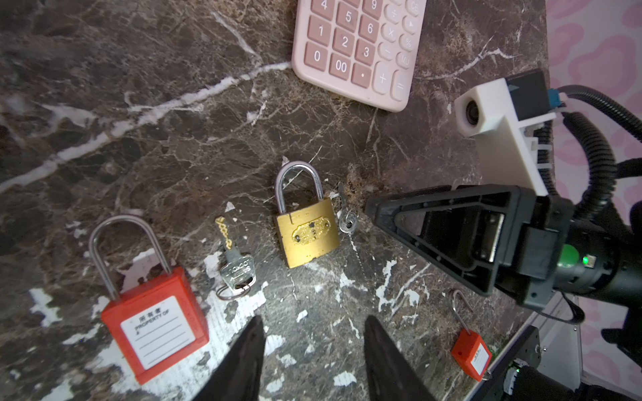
Operator: To crop this photo so the key at (237,272) is cut out but the red padlock at (471,354) stays in, which side should be trimmed: left or right?
Robot: left
Operator: Seen from the camera, would moving leftward make the gripper's sideways miss of the red padlock at (471,354) worse?
Robot: yes
